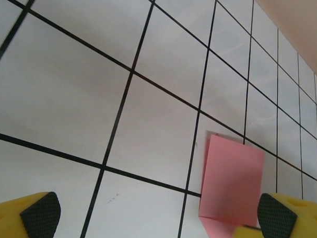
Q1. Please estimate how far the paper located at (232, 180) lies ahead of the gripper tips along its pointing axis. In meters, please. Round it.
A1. 0.14

